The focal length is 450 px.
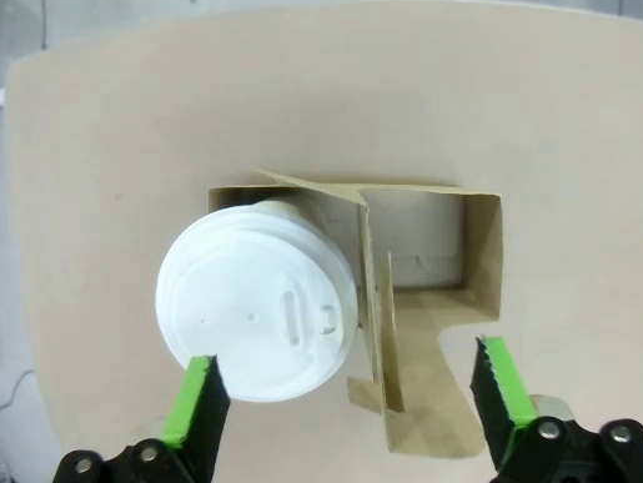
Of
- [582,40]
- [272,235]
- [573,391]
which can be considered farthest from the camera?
[573,391]

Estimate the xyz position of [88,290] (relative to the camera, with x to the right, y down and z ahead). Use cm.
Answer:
(-21.3, 4.4, 37.4)

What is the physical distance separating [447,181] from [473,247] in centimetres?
5.8

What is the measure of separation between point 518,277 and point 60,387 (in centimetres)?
44.6

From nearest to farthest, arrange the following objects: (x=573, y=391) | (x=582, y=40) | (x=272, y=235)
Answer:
(x=272, y=235), (x=582, y=40), (x=573, y=391)

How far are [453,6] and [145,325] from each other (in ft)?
1.250

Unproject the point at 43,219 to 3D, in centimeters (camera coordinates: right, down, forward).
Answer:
(-26.0, -2.1, 36.8)

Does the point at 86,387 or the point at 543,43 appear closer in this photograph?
the point at 543,43

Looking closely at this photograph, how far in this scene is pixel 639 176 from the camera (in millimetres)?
342

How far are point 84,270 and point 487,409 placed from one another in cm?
36.7

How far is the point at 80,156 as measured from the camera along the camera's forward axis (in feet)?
1.180

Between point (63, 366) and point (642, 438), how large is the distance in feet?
1.495

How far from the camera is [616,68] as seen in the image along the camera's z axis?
0.331 metres

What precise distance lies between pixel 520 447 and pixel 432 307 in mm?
261

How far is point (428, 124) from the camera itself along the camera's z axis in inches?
13.64

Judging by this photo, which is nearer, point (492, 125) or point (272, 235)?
point (272, 235)

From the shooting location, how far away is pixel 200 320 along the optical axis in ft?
0.600

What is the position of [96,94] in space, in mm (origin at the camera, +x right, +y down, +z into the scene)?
(-199, -129, 352)

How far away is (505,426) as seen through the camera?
9.8 cm

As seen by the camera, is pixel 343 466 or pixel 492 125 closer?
pixel 492 125

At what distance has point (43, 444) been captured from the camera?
54.49 inches

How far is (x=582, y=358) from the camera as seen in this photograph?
1.196 feet

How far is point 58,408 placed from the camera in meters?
0.390
